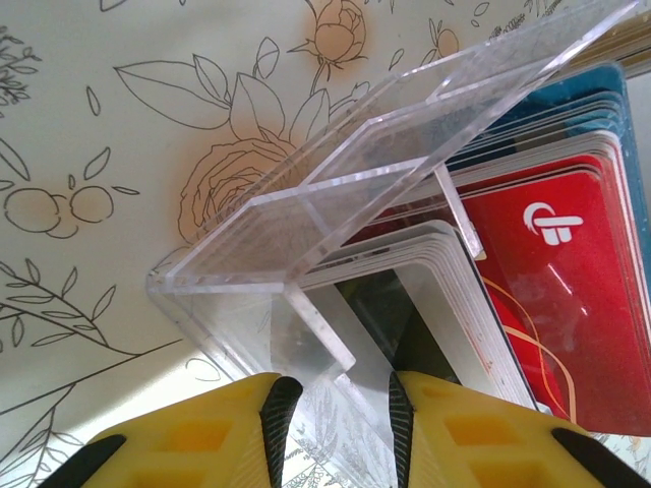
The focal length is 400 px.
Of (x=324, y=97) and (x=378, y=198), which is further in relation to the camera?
(x=324, y=97)

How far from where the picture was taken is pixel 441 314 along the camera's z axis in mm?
76

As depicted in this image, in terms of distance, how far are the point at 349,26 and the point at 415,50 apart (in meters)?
0.026

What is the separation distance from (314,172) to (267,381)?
0.049 metres

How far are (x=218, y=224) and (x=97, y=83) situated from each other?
40 mm

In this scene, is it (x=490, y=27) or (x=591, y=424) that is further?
(x=490, y=27)

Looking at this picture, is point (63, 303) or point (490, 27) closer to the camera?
point (63, 303)

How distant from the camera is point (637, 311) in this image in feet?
0.266

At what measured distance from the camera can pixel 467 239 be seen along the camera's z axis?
2.81 inches

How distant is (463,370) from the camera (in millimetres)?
84

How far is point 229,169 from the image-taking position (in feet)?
0.331

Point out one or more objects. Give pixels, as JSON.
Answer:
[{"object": "white logo", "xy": [554, 222]}, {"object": "tray", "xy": [306, 214]}]

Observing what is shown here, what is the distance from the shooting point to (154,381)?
0.323 feet

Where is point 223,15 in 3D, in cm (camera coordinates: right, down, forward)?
(-2.5, -5.5, 9.5)

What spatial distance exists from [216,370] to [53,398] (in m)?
0.037

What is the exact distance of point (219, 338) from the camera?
0.331 feet

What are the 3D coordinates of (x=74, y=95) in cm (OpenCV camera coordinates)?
(-5.3, -3.1, 8.1)

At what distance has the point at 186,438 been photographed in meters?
0.070
